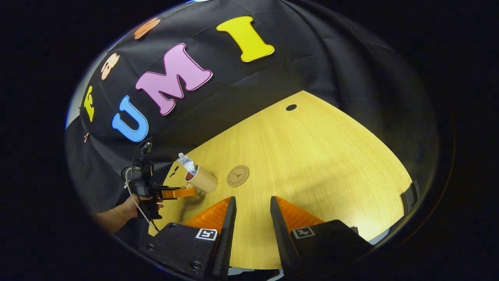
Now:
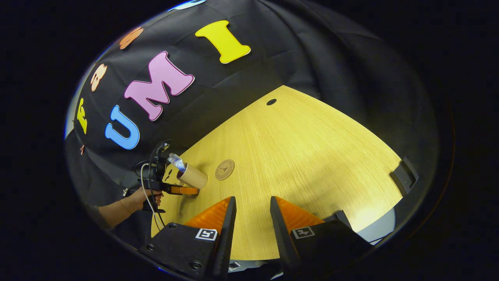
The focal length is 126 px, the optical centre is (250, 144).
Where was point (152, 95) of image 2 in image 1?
[165, 88]
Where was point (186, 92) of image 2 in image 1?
[202, 88]
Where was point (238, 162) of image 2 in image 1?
[253, 169]
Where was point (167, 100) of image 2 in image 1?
[180, 94]
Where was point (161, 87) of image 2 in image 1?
[176, 80]
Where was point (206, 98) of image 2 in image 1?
[222, 97]
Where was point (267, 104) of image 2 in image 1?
[287, 109]
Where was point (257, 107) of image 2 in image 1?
[275, 112]
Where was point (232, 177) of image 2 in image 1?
[245, 185]
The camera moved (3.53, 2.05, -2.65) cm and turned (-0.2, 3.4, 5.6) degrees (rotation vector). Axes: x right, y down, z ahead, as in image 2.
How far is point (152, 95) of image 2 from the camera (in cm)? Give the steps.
In image 1: (165, 88)
Lens distortion: too large to triangulate
Estimated depth: about 47.8 cm
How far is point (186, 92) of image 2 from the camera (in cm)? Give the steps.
In image 1: (202, 88)
Lens distortion: too large to triangulate
Estimated depth: about 54.9 cm
